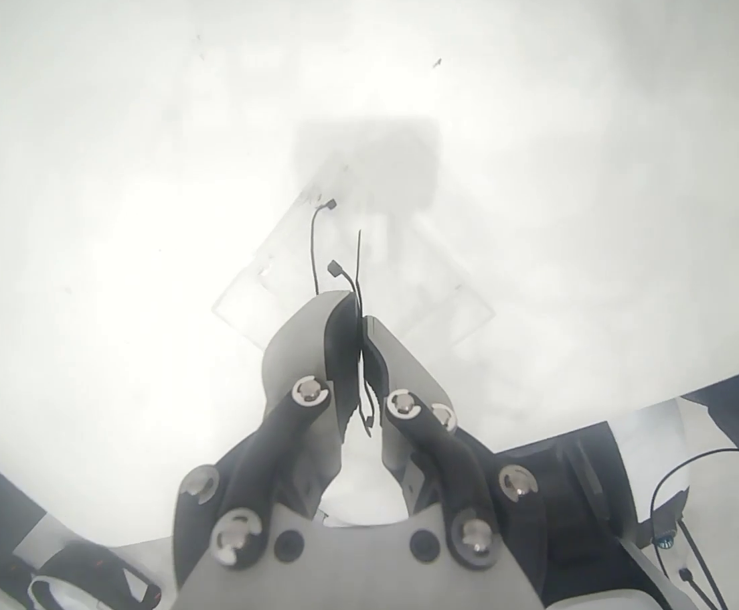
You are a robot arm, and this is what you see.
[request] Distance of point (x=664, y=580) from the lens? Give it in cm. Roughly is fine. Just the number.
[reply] 40
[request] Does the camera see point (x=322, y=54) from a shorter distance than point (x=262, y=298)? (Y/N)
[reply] Y
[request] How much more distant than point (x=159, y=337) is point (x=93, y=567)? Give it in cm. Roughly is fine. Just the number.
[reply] 138
